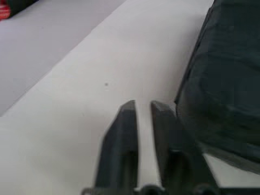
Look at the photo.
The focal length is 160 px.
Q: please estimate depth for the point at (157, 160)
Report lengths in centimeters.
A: approx. 7.1 centimeters
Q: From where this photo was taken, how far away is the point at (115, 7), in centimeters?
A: approx. 31.3 centimeters
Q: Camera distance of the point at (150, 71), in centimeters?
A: approx. 19.1 centimeters
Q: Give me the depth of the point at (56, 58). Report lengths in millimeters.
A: approx. 227 millimeters
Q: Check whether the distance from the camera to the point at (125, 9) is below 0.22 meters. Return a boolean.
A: false
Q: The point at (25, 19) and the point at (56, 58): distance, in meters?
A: approx. 0.159 meters
